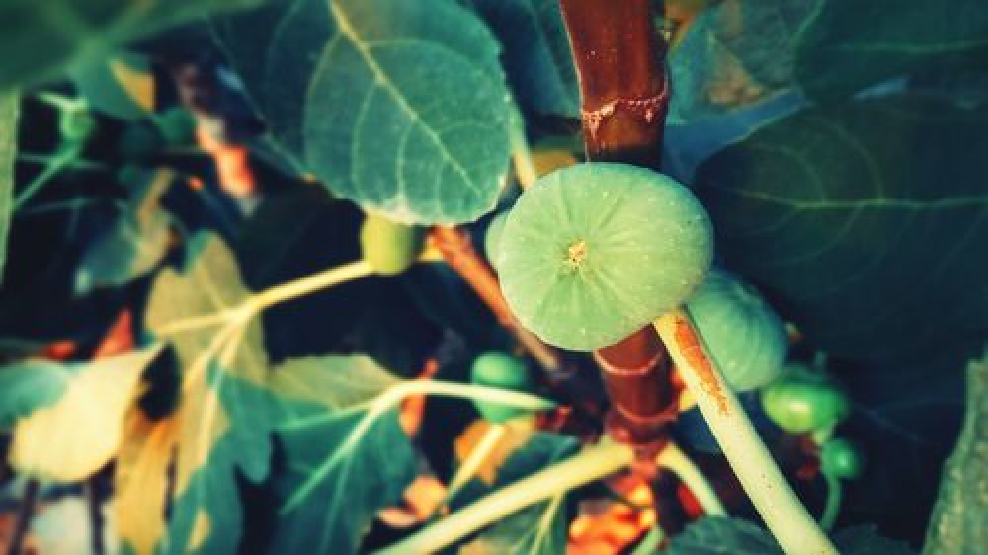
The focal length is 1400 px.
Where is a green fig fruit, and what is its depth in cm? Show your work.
Location: (740, 330)
Opposite edges: (708, 275), (769, 382)
Apparent span = √((769 - 708)² + (382 - 275)²) = 123 px
Actual span ≈ 2.7 cm
Depth = focal length · actual span / apparent span = 1400 · 2.7 / 123 = 30.7 cm
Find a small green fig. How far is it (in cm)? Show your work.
Location: (601, 253)
Opposite edges: (502, 287), (706, 216)
Apparent span = √((706 - 502)² + (287 - 216)²) = 216 px
Actual span ≈ 3.7 cm
Depth = focal length · actual span / apparent span = 1400 · 3.7 / 216 = 24.0 cm
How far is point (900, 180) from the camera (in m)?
0.31
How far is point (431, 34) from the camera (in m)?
0.32
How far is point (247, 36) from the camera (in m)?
0.32
